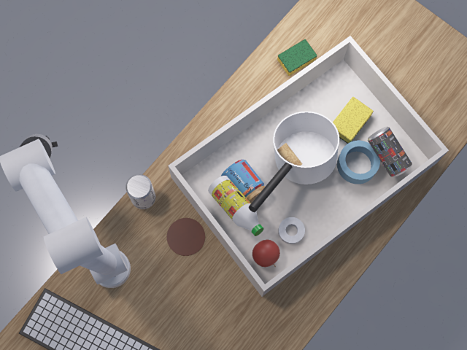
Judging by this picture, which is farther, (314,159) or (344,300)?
(344,300)

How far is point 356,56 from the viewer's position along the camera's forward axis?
6.986 ft

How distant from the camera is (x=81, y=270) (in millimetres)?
2060

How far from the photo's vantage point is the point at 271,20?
9.878 ft

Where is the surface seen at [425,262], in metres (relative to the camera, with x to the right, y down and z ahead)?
(0.673, 0.306, 2.775)

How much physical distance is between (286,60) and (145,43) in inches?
37.19

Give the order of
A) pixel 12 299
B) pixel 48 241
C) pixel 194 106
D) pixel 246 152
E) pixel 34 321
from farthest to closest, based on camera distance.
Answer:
pixel 194 106, pixel 12 299, pixel 246 152, pixel 34 321, pixel 48 241

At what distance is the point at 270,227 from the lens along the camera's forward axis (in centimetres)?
209.2

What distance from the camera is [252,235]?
82.15 inches

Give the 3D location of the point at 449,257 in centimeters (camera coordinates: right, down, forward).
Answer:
(75.9, 29.1, 278.0)

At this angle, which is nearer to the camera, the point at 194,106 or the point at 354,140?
the point at 354,140

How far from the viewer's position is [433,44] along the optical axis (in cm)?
223.7

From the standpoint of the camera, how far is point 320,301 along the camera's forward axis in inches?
80.55

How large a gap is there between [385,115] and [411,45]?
22.7 centimetres

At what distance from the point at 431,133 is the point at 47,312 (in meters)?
1.088

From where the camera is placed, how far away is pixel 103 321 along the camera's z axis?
6.604ft

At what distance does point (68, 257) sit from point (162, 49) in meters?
1.714
